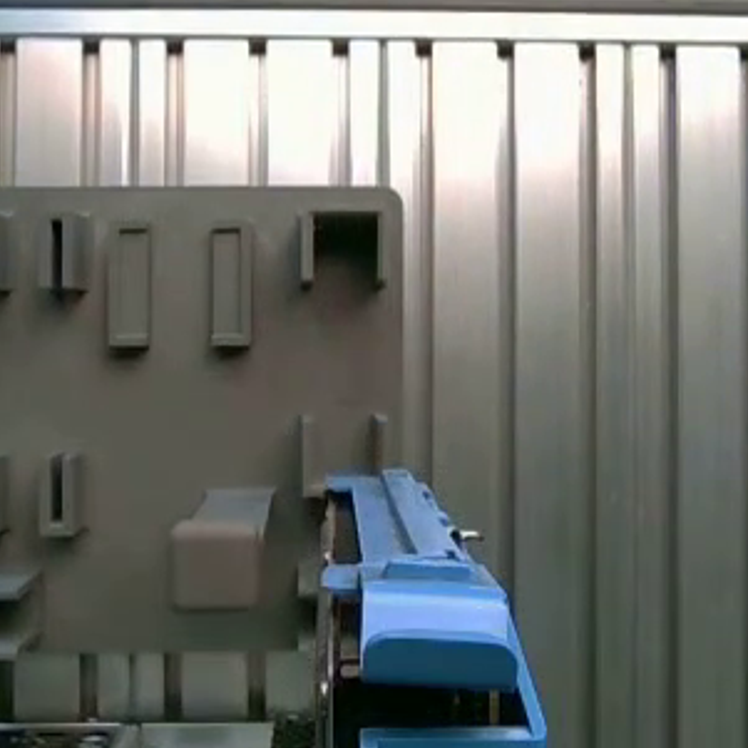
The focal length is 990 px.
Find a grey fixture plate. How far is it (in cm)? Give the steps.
Position in the image: (175, 349)
Opposite edges: (172, 650), (175, 191)
Span in the image = √((175 − 172)² + (650 − 191)²) = 459 px
True span ≈ 21.4 cm
Distance = focal length × true span / span in the image = 990 × 21.4 / 459 = 46.2 cm
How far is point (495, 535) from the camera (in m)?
0.470
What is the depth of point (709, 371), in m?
0.474
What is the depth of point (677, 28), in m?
0.474
